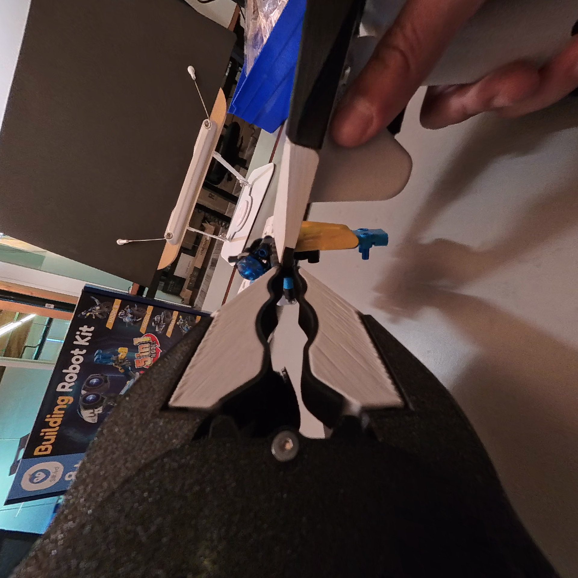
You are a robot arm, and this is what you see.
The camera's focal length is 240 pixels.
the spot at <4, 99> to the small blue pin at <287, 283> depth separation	202 centimeters.
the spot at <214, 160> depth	215 centimeters.
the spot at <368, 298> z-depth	19 centimeters.
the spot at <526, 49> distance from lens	9 centimeters.
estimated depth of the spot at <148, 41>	37 centimeters.
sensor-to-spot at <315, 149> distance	10 centimeters.
